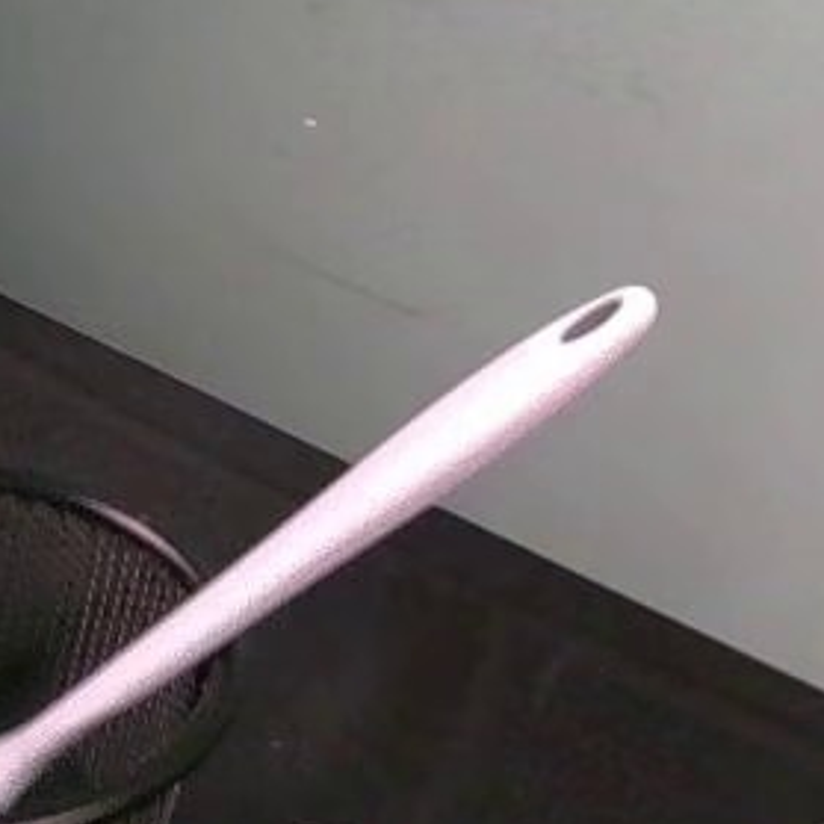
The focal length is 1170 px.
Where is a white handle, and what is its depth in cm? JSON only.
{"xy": [527, 382], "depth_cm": 18.3}
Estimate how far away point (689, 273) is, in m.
0.71
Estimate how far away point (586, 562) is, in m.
0.80
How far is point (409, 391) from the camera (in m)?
0.79
